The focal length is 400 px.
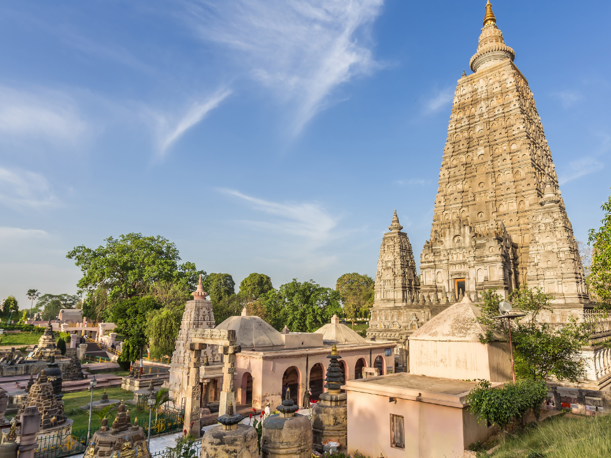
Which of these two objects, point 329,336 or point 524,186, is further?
point 524,186

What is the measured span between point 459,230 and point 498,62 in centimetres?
2077

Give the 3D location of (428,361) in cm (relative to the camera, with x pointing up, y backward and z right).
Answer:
(-516, -1509, 479)

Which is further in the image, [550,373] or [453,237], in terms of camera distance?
[453,237]

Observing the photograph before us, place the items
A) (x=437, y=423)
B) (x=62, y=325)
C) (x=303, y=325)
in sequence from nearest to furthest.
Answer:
(x=437, y=423) → (x=303, y=325) → (x=62, y=325)

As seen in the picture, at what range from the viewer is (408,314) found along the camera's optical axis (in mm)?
36069

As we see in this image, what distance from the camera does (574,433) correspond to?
385 inches

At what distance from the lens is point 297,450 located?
36.3 feet

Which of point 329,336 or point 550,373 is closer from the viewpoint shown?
point 550,373

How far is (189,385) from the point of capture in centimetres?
1720

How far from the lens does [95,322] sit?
212ft

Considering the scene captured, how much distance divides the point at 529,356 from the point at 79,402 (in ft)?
80.7

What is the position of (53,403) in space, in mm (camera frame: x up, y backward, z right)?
(-6752, -16216, -9671)

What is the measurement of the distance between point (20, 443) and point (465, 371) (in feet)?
45.0

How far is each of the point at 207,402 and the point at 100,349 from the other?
131 feet

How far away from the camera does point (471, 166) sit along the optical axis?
4054cm

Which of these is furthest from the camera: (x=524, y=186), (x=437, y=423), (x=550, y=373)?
(x=524, y=186)

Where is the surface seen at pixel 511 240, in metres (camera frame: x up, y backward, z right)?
(-1.04, -35.51, 19.22)

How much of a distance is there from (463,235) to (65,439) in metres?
32.2

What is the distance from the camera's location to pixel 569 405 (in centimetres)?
1779

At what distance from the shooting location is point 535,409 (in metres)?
12.5

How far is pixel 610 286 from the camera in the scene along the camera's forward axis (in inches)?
440

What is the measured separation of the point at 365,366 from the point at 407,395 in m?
17.5
